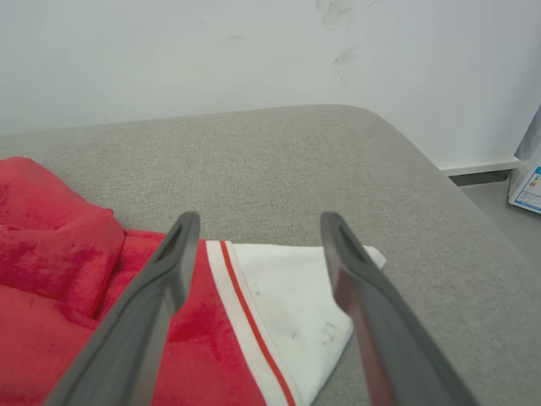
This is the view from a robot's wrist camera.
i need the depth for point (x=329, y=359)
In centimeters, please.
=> 18 centimeters
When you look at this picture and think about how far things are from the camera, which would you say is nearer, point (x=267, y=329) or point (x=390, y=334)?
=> point (x=390, y=334)
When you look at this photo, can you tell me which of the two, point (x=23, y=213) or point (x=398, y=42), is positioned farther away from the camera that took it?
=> point (x=398, y=42)
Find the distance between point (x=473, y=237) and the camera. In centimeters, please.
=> 26 centimeters
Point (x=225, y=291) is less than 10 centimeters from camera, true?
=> no
